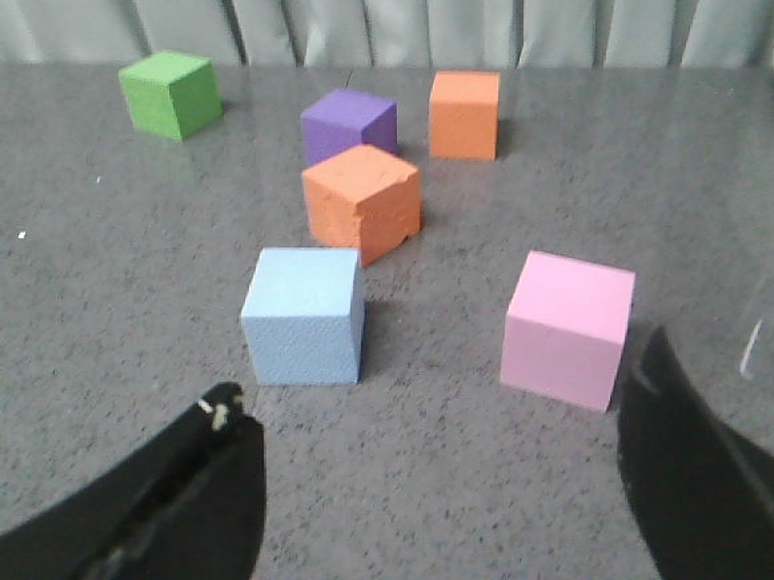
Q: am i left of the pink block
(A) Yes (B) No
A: (A)
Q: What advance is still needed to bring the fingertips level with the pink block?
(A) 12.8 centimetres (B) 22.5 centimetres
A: (B)
